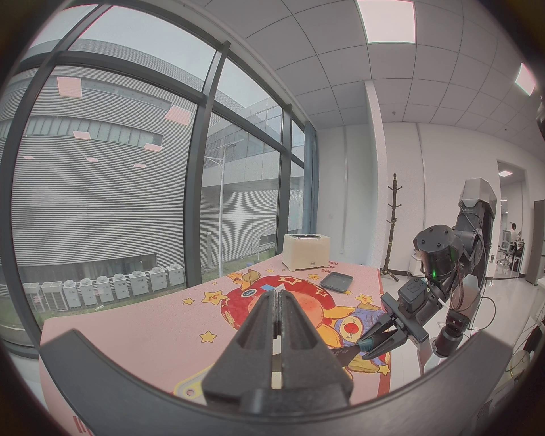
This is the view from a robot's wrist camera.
Depth-wise, how much farther is the surface at [268, 178] than the dark flat plate at [337, 280]? No need to be exact.
roughly 5ft

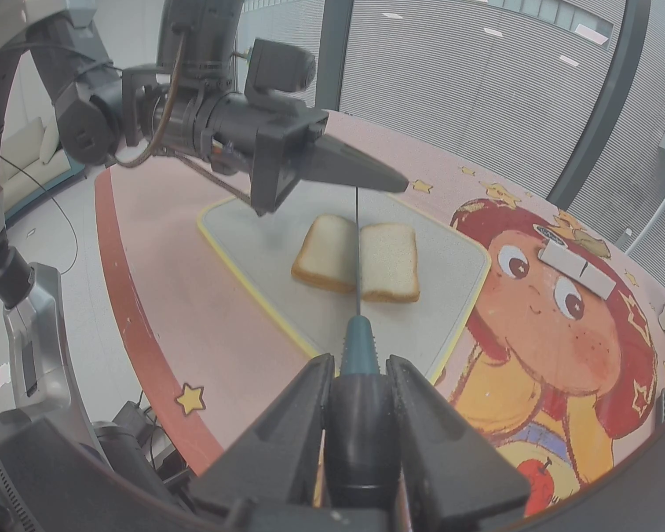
Depth-wise, how much farther is the surface at [478, 122] than the bread at [389, 261]? No need to be exact.
roughly 2ft

